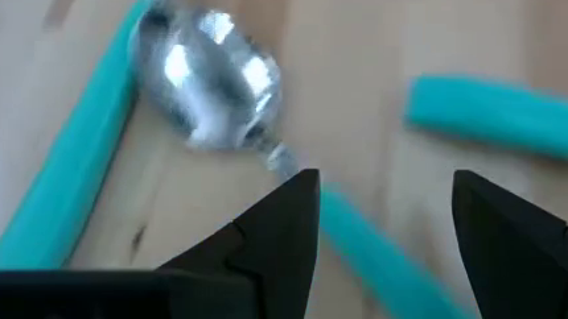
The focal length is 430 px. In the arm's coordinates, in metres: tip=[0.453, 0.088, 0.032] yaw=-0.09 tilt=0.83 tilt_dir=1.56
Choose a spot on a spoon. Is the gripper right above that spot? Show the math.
Spoon: pixel (210, 78)
Going straight down, the gripper lands at: (387, 212)
Error right in the picture ≈ -0.057 m
Error up in the picture ≈ 0.041 m
Picture right, in the arm's axes = (cos(yaw), sin(yaw)) = (cos(-0.09), sin(-0.09)) = (0.996, -0.090)
Picture up, in the arm's axes = (-sin(yaw), cos(yaw)) = (0.090, 0.996)
Move = error right · picture right + error up · picture up = -0.057 · (0.996, -0.090) + 0.041 · (0.090, 0.996) = (-0.053, 0.046) m
New position = tip + move = (0.453, 0.088) + (-0.053, 0.046) = (0.400, 0.134) m
Length of the move = √((-0.053)² + 0.046²) = 0.070 m
Lined up (within 0.02 m)? 0.070 ≥ 0.02, so no
